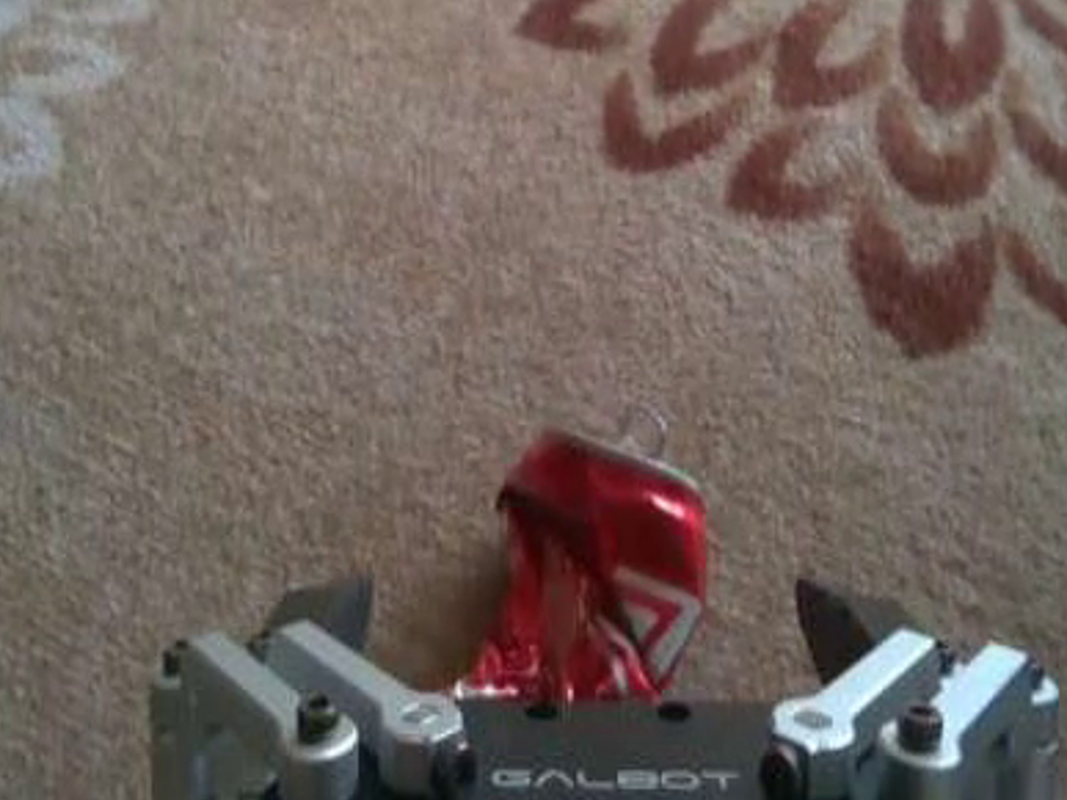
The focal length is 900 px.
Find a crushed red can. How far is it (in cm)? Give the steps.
Pixel: (602, 566)
Endpoints: (508, 542), (705, 587)
Span in pixels = sqrt((705 - 508)^2 + (587 - 542)^2) = 202 px
Physical span ≈ 5.6 cm
Distance = focal length * physical span / span in pixels = 900 * 5.6 / 202 = 25.0 cm
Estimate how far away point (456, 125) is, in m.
0.384
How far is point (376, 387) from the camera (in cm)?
31.4
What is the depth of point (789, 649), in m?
0.268
